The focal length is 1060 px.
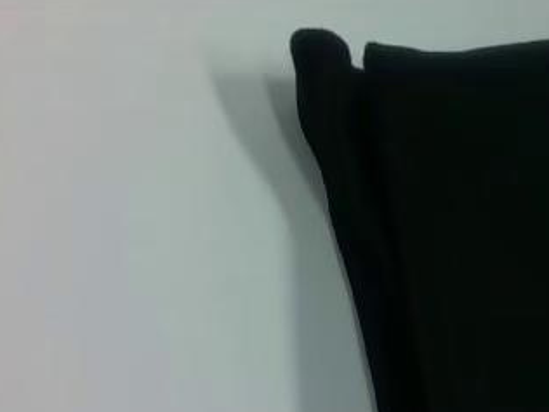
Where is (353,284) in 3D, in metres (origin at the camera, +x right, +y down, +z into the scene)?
(0.019, 0.019, 0.254)

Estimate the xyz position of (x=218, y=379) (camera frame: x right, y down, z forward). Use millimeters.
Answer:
(-13, 38, 234)

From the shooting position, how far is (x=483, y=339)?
24.3cm

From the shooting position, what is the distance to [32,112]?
0.272 metres

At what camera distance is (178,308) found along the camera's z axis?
244 millimetres

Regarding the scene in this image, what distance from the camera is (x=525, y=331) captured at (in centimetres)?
24.8

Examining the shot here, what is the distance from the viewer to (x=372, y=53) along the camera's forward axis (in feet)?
0.975

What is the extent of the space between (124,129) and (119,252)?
0.038m

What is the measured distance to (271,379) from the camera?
9.29 inches

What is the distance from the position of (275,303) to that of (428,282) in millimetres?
37

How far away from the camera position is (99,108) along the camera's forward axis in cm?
27.7

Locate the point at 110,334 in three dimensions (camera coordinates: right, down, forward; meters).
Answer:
(-0.036, 0.029, 0.237)

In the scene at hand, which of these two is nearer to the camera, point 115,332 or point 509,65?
point 115,332

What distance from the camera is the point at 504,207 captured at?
27.1cm

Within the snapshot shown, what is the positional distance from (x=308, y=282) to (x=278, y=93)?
0.203ft

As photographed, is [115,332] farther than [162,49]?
No

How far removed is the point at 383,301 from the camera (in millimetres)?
250

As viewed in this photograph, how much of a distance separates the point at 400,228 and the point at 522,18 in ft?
0.355

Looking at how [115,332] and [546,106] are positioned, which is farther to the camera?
[546,106]

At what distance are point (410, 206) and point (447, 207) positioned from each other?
0.033 ft

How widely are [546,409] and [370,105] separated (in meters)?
0.096
